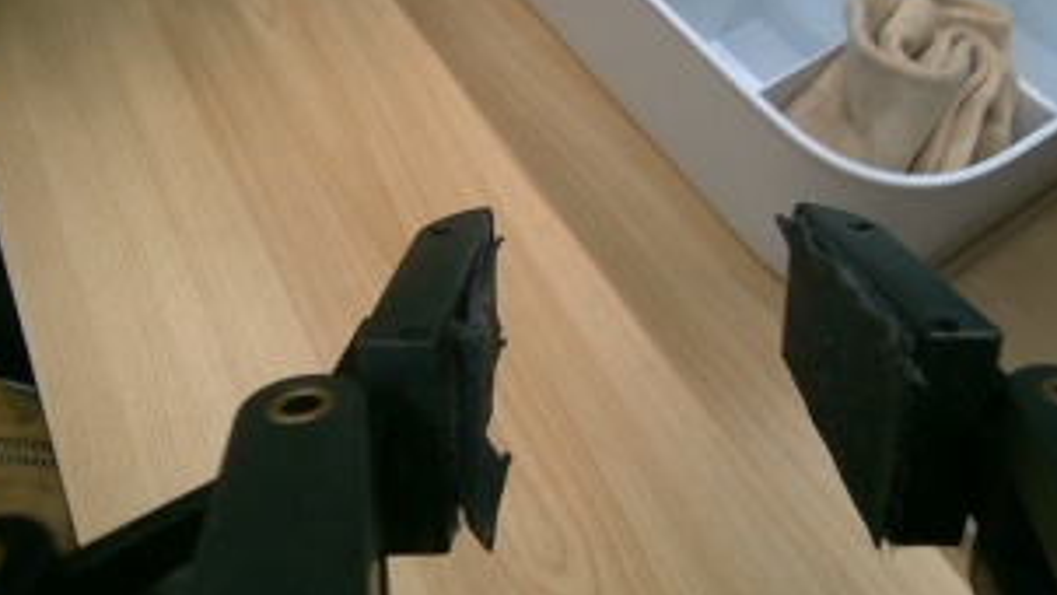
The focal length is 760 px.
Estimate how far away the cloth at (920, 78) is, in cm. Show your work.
True size ~ 5.1 cm
Opposite edges: (839, 56), (1011, 104)
Size in the image = sqrt((1011 - 839)**2 + (104 - 56)**2) = 179 px
Depth = focal length * true size / size in the image = 760 * 5.1 / 179 = 21.7 cm
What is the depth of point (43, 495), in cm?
25.9
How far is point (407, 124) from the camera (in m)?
0.295
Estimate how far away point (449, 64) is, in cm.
30.9
